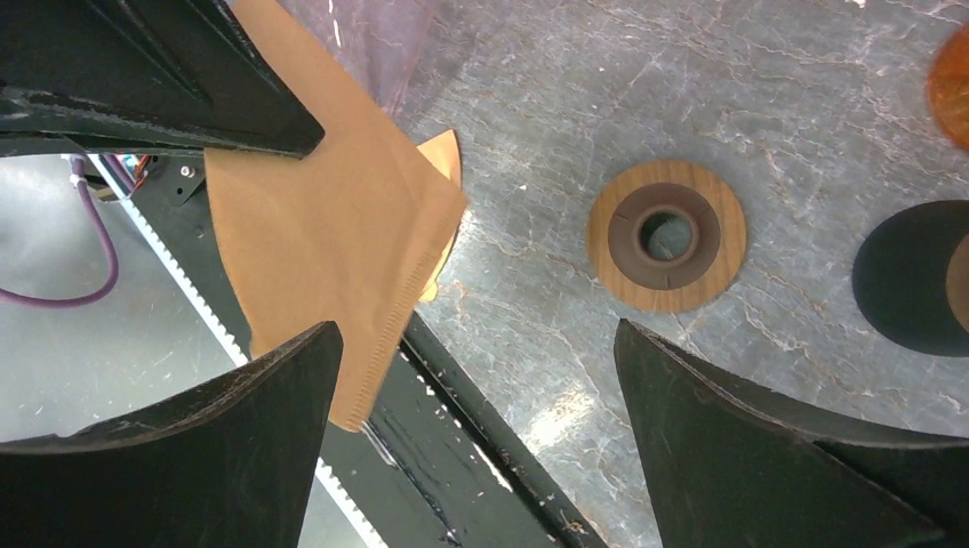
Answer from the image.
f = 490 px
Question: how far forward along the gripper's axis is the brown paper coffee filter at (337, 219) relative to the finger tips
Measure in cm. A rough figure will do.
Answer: 4 centimeters

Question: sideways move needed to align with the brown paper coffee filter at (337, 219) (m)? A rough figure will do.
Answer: left 0.05 meters

